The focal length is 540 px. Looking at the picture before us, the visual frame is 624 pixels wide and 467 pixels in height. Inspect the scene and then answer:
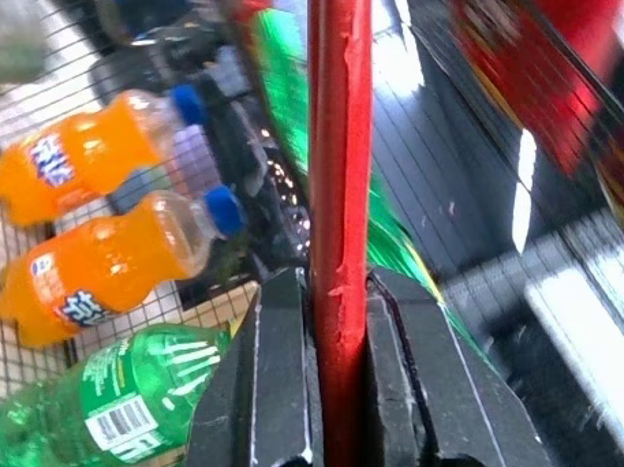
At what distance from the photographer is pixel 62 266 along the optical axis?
1.022ft

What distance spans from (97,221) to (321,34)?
0.969 feet

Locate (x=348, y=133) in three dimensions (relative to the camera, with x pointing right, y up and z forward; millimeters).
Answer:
(4, 12, 66)

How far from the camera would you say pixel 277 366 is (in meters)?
0.067

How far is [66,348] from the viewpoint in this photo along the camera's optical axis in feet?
1.245

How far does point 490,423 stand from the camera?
0.063m

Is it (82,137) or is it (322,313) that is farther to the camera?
(82,137)

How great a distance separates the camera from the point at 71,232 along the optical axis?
32.5 centimetres

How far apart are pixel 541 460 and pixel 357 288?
0.028 meters

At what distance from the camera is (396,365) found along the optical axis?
0.069 meters

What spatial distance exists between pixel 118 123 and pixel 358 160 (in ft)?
1.123

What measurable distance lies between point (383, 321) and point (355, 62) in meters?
0.034

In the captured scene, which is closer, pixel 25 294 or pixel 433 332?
pixel 433 332

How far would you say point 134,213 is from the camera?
1.082 ft

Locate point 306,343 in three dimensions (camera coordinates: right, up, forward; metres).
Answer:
(-0.001, -0.014, 0.071)

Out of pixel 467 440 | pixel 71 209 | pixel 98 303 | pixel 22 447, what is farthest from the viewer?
pixel 71 209

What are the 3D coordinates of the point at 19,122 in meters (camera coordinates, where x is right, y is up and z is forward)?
(-0.264, 0.101, 0.472)

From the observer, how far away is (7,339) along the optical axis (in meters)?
0.328

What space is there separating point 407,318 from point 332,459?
0.021 m

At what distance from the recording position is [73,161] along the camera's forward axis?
36.1cm

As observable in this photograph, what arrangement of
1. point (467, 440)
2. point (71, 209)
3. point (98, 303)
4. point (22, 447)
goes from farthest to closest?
point (71, 209) > point (98, 303) > point (22, 447) > point (467, 440)

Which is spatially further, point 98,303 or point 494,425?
point 98,303

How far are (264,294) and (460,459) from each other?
3.4 cm
